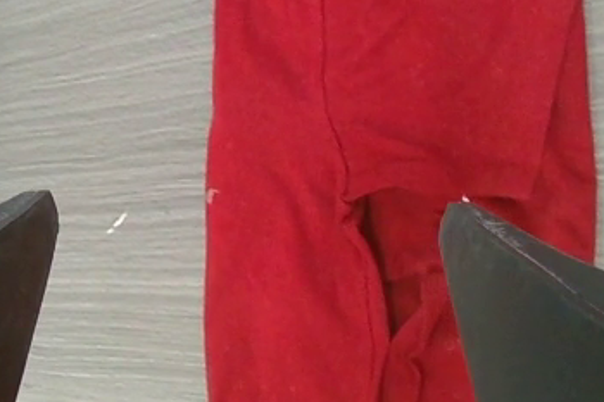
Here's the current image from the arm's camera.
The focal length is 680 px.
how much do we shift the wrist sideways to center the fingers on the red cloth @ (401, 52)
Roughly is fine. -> 3 in right
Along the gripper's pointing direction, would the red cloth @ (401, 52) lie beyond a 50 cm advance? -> No
